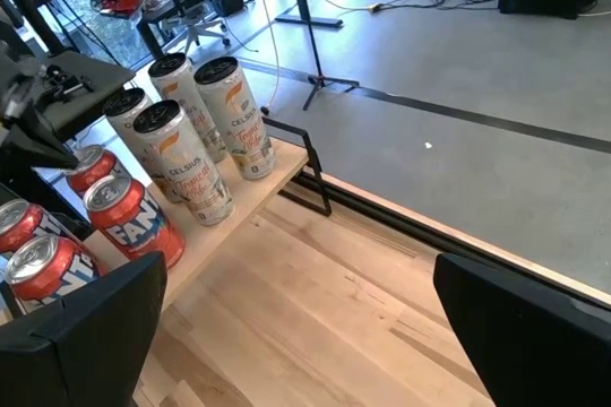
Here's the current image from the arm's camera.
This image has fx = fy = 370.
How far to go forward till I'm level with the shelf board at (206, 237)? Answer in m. 0.324 m in the pointing direction.
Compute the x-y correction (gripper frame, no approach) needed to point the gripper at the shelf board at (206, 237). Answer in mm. Move the gripper 98 mm to the left and 147 mm down.
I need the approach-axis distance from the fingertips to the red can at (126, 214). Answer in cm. About 24.6 cm along the axis.
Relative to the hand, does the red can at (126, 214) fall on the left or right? Left, judging by the image.
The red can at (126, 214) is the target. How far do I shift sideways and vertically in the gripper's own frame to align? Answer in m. In the gripper's frame, pointing the fingers straight at the red can at (126, 214) calls for a shift of 0.161 m to the left and 0.083 m down.
